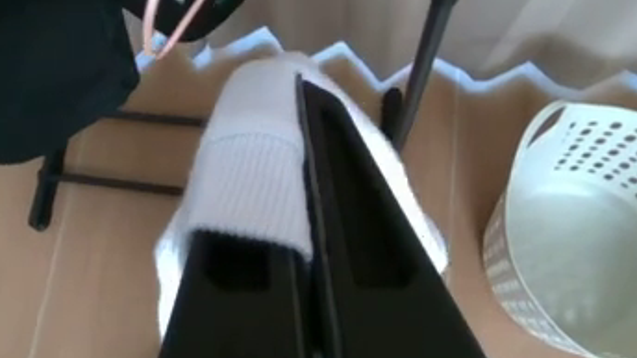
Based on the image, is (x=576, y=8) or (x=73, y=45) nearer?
(x=73, y=45)

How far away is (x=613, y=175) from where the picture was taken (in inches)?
47.80

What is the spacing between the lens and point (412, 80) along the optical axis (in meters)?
0.79

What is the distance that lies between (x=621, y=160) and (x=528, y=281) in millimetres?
288

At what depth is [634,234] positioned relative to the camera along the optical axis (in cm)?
126.3

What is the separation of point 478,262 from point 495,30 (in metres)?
0.46

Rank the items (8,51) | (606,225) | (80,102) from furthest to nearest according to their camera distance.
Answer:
1. (606,225)
2. (80,102)
3. (8,51)

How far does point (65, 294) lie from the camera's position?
1.26 metres

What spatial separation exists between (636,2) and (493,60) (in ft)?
0.99

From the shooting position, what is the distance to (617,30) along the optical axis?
1111 mm

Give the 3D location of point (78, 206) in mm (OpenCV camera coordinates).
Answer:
(-542, 65, 1318)

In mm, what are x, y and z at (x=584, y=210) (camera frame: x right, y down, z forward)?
(526, 60, 1287)

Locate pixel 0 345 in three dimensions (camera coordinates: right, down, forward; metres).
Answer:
(-0.671, 0.355, 1.229)

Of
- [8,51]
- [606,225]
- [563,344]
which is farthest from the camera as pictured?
[606,225]

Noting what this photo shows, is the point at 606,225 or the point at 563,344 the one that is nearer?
the point at 563,344

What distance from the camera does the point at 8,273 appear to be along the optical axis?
1.27m

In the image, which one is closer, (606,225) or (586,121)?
(586,121)

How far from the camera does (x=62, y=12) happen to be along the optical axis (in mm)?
537

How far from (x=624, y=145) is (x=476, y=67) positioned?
1.122ft

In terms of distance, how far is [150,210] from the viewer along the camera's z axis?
131.8cm

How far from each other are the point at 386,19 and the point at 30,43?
746mm

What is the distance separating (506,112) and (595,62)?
20.6 centimetres

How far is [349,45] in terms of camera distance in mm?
1371
